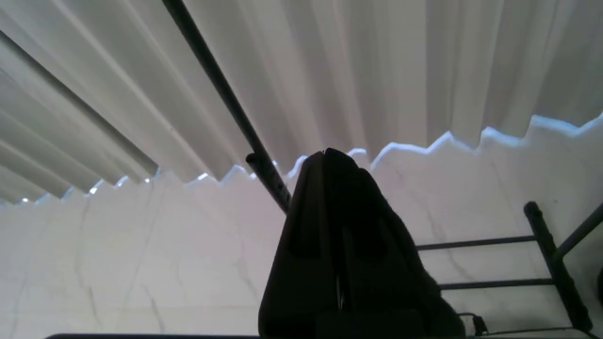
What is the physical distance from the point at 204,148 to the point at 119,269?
69.9cm

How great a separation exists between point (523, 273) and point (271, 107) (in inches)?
40.93

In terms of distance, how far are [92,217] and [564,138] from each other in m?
2.248

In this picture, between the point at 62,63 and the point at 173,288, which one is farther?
the point at 173,288

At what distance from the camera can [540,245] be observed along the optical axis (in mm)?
1000

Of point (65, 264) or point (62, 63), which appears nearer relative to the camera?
point (62, 63)

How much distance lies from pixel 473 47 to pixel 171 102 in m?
1.083

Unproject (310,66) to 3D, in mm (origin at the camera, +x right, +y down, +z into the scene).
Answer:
(38, -361, 1051)

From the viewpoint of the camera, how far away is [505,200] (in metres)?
1.123

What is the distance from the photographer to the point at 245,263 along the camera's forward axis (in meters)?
1.266

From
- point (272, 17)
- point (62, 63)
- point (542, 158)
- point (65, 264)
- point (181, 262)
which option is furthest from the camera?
point (65, 264)

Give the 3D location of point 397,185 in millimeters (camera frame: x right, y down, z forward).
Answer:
(408, 62, 1277)

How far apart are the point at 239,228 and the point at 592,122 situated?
1.486 meters

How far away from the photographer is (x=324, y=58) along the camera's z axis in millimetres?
1035

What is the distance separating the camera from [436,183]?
1234mm

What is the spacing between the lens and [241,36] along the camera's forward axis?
0.971 metres

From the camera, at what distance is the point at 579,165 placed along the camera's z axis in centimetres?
111.6

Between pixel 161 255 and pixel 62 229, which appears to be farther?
pixel 62 229

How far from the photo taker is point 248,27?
95.2 centimetres

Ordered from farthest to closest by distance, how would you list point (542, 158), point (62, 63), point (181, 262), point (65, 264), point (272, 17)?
point (65, 264) > point (181, 262) > point (542, 158) > point (62, 63) > point (272, 17)

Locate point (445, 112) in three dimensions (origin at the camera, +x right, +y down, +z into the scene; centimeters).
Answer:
(57.9, -23.3, 120.9)

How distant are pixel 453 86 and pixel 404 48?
10.65 inches

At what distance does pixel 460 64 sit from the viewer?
103.6 centimetres
